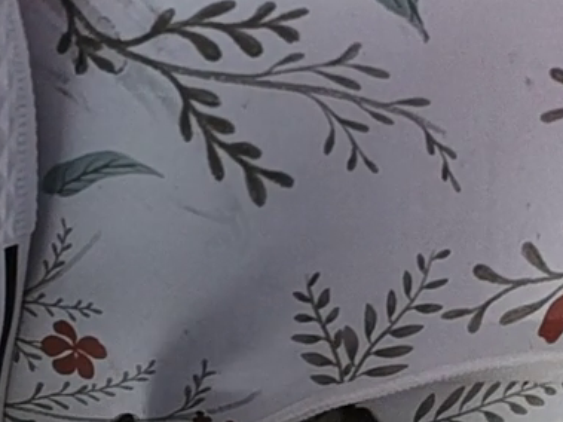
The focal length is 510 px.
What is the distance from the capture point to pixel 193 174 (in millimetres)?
92

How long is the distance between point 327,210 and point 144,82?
41mm

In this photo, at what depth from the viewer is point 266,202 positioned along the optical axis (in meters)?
0.092

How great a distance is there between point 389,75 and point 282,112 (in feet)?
0.067

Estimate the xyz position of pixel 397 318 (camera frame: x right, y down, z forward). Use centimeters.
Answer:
(2.2, 2.1, 9.5)

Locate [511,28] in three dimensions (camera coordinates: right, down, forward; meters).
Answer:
(0.044, -0.033, 0.085)

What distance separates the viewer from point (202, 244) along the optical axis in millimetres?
94

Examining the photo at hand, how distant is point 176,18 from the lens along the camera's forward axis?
87 millimetres

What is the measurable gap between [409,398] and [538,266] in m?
0.037

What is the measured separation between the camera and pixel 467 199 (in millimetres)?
90

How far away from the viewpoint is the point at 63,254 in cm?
9.6

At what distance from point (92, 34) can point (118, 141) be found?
0.022 m

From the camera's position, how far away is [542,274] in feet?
0.302

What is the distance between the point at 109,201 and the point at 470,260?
0.230 ft

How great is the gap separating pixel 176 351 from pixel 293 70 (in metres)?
0.059

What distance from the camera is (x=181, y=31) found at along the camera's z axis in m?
0.088

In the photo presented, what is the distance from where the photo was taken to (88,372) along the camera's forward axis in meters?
0.100

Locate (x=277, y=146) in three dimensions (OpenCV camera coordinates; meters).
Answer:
(-0.001, -0.012, 0.090)
